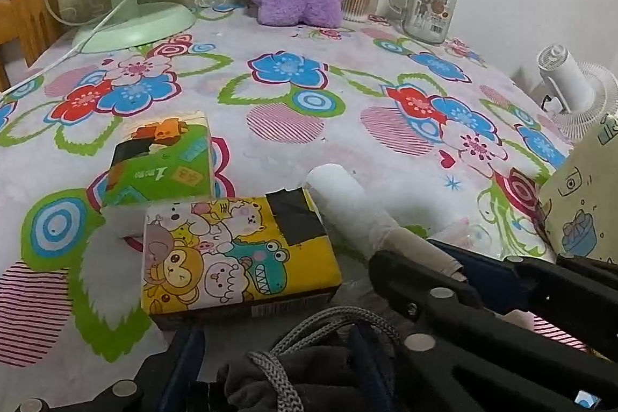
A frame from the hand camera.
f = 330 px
If you numbered the dark grey drawstring pouch and the green tissue pack @ (x=163, y=166) from right to left, which would get number 1: the dark grey drawstring pouch or the green tissue pack @ (x=163, y=166)?
A) the dark grey drawstring pouch
B) the green tissue pack
Answer: A) the dark grey drawstring pouch
For a loop over y counting up from 0 in top-left-origin pixel coordinates, which is reached first, the dark grey drawstring pouch or the yellow cartoon tissue pack @ (x=238, y=257)?
A) the yellow cartoon tissue pack
B) the dark grey drawstring pouch
Answer: A) the yellow cartoon tissue pack
For a person facing the camera, which one is on their left, the green tissue pack @ (x=163, y=166) or the dark grey drawstring pouch?
A) the dark grey drawstring pouch
B) the green tissue pack
Answer: A) the dark grey drawstring pouch
If the image is read out row by row starting from the top, is the yellow cartoon tissue pack @ (x=238, y=257) reached before the dark grey drawstring pouch?
A) no
B) yes
Answer: B) yes
